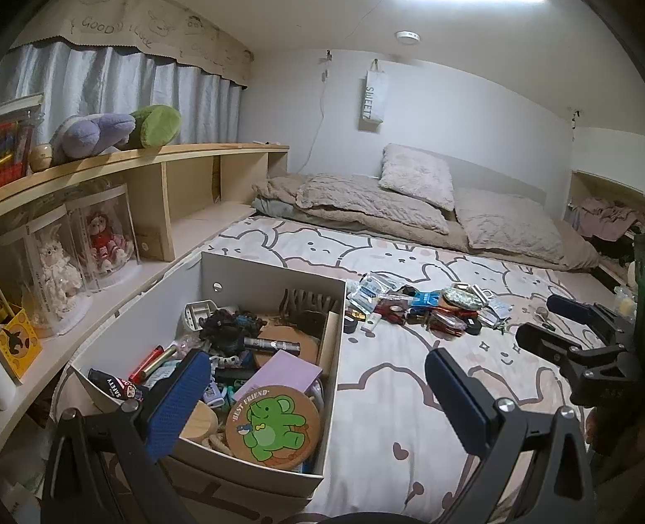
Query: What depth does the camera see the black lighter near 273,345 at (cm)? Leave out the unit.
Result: 32.0
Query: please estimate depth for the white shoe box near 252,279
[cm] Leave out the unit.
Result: 42.8
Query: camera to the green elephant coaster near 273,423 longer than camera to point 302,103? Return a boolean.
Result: false
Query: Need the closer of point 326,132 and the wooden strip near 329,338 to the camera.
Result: wooden strip near 329,338
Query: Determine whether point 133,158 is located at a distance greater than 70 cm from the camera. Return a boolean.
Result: false
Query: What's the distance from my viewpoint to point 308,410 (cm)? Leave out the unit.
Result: 22.0
